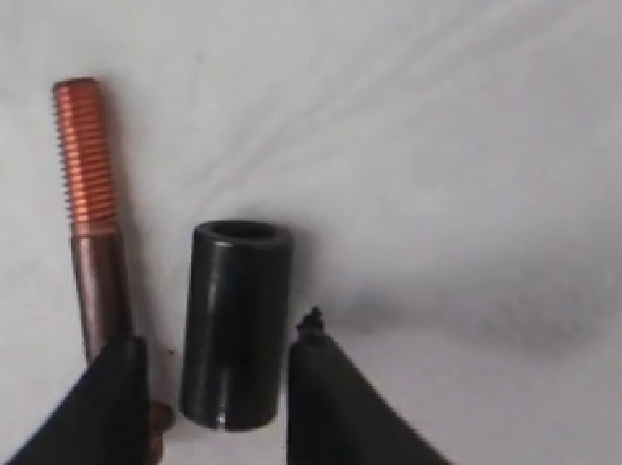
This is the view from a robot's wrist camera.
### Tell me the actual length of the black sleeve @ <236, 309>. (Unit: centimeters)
My estimate is 3.7 cm.

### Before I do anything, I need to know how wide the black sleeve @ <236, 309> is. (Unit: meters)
About 0.018 m.

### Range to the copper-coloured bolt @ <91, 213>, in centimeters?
It's roughly 14.9 cm from the lens.

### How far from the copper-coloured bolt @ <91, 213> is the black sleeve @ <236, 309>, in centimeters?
That's roughly 3.4 cm.

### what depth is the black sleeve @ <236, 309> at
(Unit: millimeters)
Depth: 137 mm.

